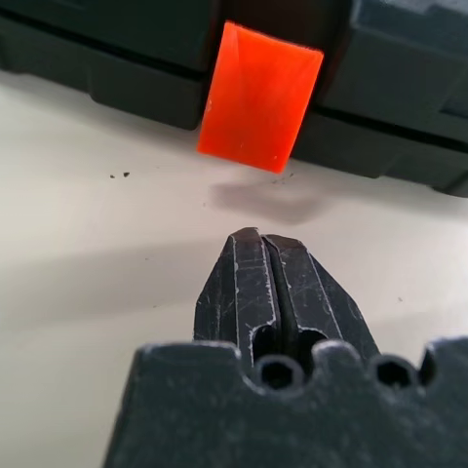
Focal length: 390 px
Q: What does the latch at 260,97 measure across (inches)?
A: Something like 1.1 inches.
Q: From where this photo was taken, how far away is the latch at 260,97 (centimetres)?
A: About 11.3 centimetres.
